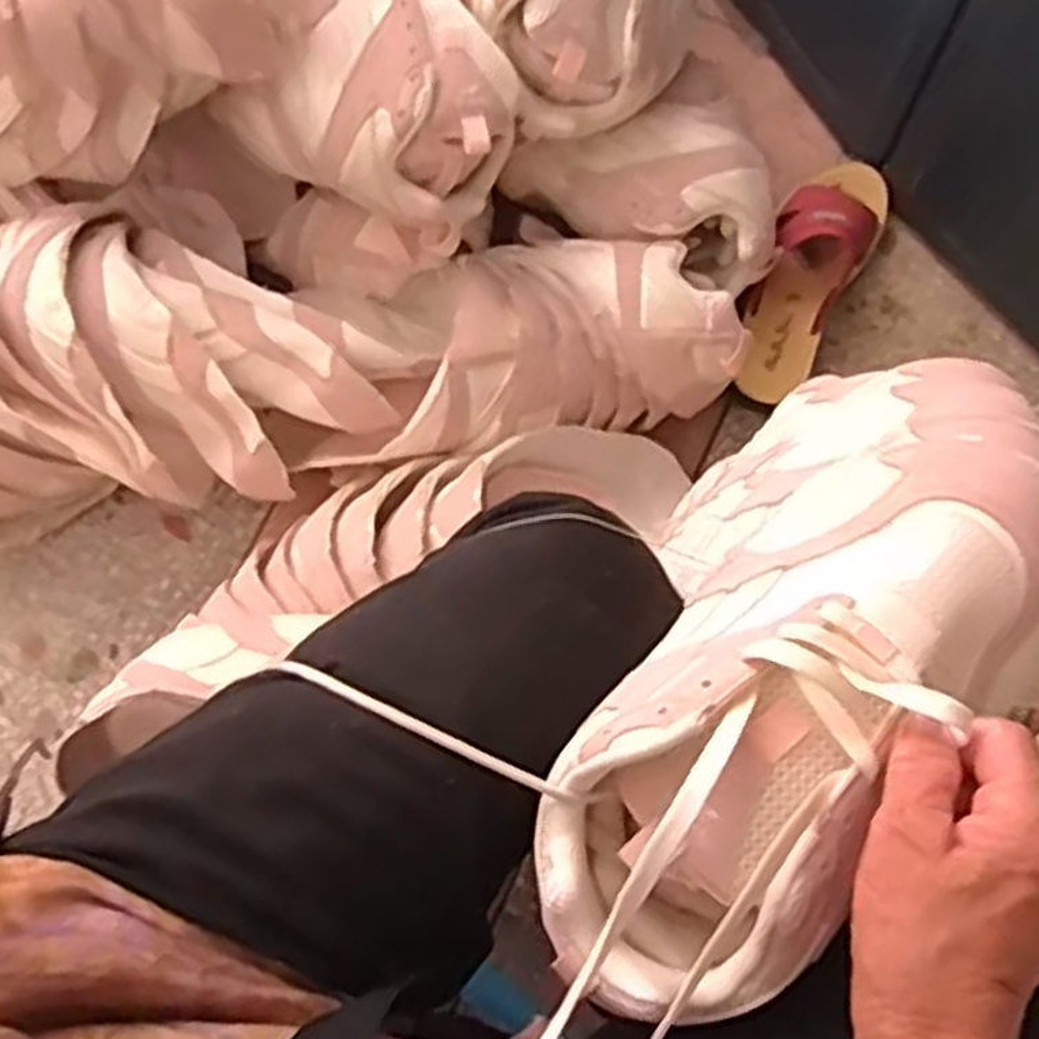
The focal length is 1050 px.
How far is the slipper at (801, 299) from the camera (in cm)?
85.8
